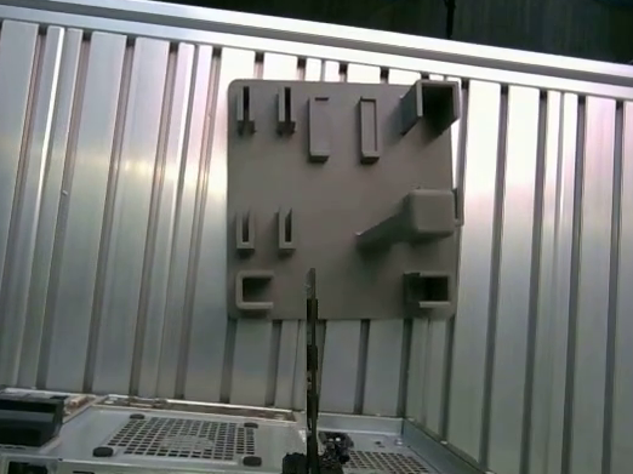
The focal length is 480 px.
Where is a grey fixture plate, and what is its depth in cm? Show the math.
Position in the image: (326, 165)
Edge pixels: (343, 83), (343, 318)
Size in the image = 318 − 83 = 235 px
True size ≈ 21.4 cm
Distance from the camera = focal length × true size / size in the image = 480 × 21.4 / 235 = 43.7 cm
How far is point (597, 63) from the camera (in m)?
0.467
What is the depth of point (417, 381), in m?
0.433
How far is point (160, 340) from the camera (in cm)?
41.7
